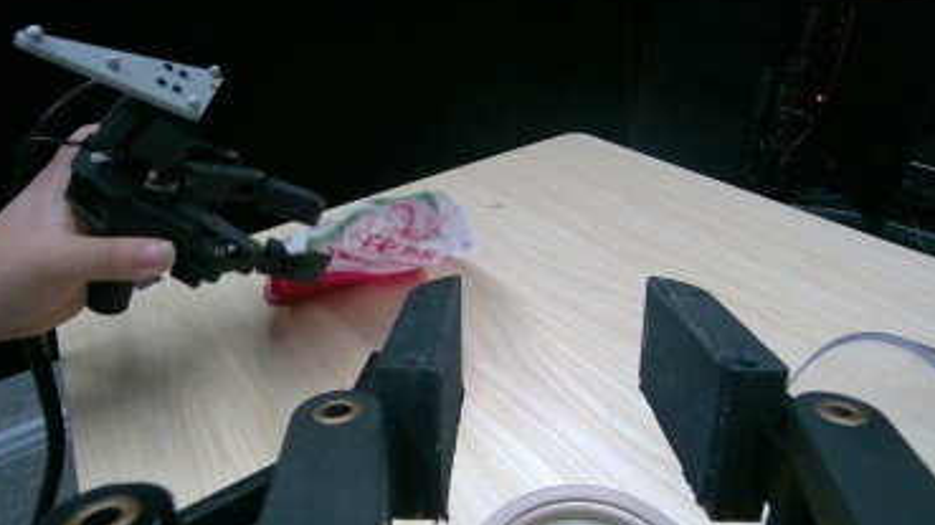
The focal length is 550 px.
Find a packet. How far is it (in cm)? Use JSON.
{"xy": [396, 234], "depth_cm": 38.4}
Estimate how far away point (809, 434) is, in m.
0.064
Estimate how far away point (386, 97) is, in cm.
134.2
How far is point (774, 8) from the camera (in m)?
1.336
